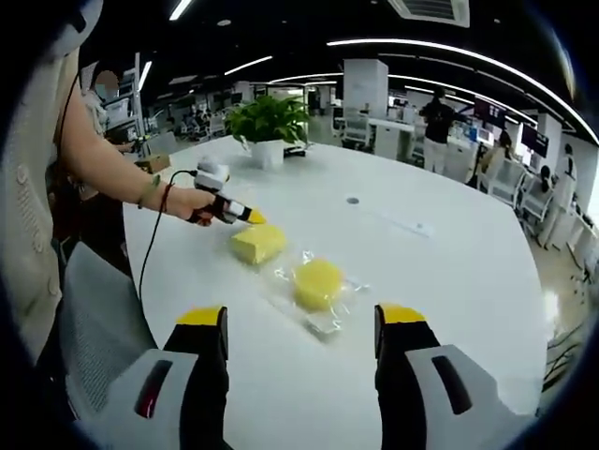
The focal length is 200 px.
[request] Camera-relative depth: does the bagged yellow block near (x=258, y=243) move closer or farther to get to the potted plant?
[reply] Farther
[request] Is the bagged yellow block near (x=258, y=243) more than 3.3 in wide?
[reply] Yes
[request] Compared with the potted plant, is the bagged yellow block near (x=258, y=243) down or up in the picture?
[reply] Down
